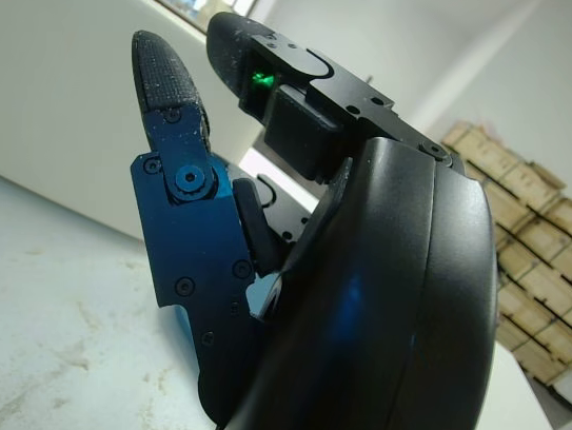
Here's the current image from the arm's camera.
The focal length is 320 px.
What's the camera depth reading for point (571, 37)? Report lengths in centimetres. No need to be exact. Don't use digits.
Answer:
two hundred eighteen centimetres
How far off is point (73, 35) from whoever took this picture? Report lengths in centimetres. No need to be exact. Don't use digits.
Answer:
seventeen centimetres
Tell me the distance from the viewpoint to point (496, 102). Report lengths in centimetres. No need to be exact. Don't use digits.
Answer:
two hundred thirty-eight centimetres
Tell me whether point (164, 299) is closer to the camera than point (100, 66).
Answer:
yes
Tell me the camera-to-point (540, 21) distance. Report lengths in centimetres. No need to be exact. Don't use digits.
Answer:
two hundred twenty-three centimetres
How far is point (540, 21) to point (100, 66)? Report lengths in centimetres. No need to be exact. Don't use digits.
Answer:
three hundred six centimetres
